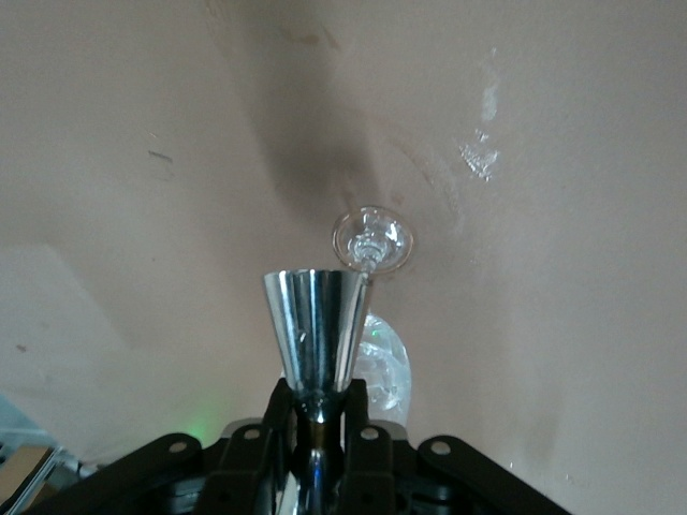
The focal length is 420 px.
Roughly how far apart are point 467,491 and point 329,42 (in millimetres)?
258

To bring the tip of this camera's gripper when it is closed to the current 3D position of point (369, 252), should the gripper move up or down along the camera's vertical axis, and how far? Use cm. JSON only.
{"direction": "up", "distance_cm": 7.0}

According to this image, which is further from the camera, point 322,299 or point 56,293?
point 56,293

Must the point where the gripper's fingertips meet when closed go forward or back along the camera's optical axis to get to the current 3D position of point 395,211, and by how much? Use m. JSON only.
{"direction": "forward", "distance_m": 0.169}

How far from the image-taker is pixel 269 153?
319mm

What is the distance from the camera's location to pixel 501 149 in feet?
0.944

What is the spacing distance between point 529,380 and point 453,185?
24.7 centimetres

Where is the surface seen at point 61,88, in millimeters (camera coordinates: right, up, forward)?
(-215, 131, 311)

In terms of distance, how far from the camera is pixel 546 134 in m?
0.277

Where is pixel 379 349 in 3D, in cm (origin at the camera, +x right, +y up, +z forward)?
(2.0, -5.4, 25.6)

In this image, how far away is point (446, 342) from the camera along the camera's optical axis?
0.419 m

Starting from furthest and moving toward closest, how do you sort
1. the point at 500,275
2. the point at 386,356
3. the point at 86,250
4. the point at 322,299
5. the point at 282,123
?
the point at 86,250, the point at 500,275, the point at 282,123, the point at 386,356, the point at 322,299

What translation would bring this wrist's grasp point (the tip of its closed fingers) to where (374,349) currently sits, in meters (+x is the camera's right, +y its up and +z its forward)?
(0.027, 0.009, 0.089)

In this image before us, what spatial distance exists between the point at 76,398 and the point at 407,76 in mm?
659

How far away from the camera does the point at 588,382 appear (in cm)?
42.2

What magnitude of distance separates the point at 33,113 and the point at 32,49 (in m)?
0.052

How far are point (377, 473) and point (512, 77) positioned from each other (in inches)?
9.89

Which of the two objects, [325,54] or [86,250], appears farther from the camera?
[86,250]

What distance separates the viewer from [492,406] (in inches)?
18.65

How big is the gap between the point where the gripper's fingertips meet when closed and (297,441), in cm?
3.0

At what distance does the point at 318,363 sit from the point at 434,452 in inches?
1.70

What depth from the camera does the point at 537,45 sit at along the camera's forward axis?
24.5cm

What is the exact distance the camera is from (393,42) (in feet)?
0.842

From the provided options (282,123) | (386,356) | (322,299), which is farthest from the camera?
(282,123)

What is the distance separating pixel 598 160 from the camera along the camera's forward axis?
11.07 inches

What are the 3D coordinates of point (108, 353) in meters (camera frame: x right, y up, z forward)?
(-0.306, -0.118, 0.531)

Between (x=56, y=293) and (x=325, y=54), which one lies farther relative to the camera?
(x=56, y=293)
